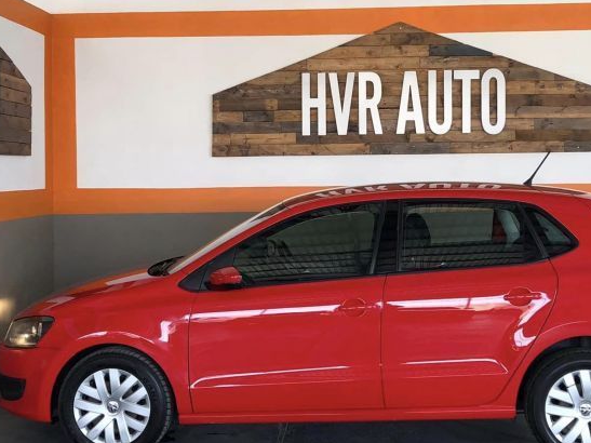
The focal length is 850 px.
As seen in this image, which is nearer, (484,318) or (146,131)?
(484,318)

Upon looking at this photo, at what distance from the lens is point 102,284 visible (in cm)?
505

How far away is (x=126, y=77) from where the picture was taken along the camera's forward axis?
7387 mm

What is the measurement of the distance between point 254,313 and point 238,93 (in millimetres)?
3163

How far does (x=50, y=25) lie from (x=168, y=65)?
1108mm

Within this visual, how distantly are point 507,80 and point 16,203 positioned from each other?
4.19 m

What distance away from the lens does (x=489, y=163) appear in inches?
289

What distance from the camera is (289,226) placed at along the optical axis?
4.81 metres

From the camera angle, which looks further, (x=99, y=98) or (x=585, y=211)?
(x=99, y=98)

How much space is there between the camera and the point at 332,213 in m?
4.84

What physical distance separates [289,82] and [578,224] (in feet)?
10.7

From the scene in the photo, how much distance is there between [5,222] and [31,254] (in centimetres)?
58

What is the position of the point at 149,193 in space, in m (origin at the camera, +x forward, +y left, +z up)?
(7.39, 1.27, 0.24)

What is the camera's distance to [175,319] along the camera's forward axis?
465cm

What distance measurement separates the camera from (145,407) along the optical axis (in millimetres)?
4656

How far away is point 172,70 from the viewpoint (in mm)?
7369

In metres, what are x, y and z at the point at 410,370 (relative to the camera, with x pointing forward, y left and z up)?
(4.62, -0.61, -0.80)

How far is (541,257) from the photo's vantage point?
471 centimetres

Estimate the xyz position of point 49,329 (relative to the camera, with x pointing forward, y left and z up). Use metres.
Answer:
(4.74, 1.39, -0.60)

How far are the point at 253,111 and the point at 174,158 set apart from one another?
80 centimetres

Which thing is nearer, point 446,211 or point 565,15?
point 446,211
